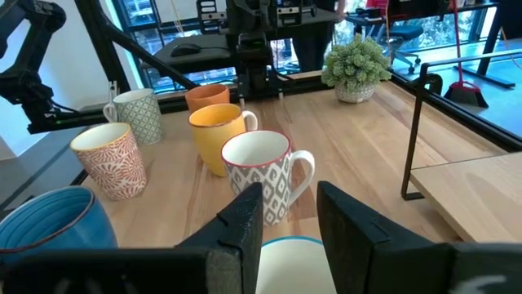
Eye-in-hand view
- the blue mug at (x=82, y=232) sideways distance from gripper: 7.4 inches left
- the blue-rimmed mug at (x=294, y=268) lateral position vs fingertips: 0.4 inches right
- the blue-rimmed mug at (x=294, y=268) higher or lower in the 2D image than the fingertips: lower
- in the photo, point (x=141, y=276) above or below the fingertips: below
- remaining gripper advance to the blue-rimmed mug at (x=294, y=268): 2.3 inches
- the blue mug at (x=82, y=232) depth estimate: 10.0 inches
